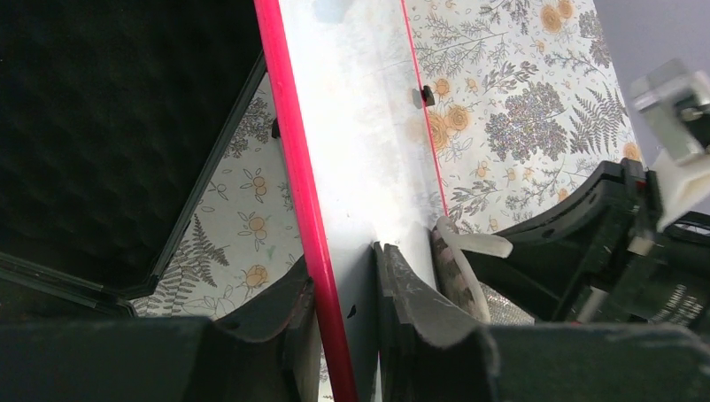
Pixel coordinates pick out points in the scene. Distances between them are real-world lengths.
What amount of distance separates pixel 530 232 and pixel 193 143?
210 millimetres

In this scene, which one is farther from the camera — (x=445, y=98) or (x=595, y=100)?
(x=595, y=100)

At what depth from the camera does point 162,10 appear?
0.181m

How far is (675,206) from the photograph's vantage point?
17.7 centimetres

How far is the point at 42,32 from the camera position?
0.589ft

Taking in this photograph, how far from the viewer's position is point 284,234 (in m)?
0.334

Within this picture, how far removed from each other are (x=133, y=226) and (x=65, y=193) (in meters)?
0.039

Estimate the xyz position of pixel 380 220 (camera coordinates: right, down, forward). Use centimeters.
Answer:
(1.1, 0.8, 16.2)

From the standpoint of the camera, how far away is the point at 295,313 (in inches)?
3.24

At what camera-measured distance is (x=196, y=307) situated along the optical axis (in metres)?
0.298

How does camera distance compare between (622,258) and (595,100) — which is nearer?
(622,258)

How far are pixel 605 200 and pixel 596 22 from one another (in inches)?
20.40

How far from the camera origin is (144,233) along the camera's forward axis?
23.3cm

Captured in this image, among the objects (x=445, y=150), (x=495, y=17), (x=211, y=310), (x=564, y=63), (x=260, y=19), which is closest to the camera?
(x=260, y=19)

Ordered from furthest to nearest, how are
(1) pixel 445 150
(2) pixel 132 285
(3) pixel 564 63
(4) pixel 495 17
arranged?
(3) pixel 564 63 → (4) pixel 495 17 → (1) pixel 445 150 → (2) pixel 132 285

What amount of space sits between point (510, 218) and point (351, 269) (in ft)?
1.230

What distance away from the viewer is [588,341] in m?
0.032

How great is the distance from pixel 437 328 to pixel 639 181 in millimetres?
197

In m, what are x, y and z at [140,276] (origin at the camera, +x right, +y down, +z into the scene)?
(-0.133, 0.047, 0.236)

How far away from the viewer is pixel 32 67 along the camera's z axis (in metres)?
0.186

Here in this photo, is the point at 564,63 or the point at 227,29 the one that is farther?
the point at 564,63

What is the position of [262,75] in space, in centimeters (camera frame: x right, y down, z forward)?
(-4.8, -6.5, 19.9)

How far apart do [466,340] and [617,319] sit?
214mm
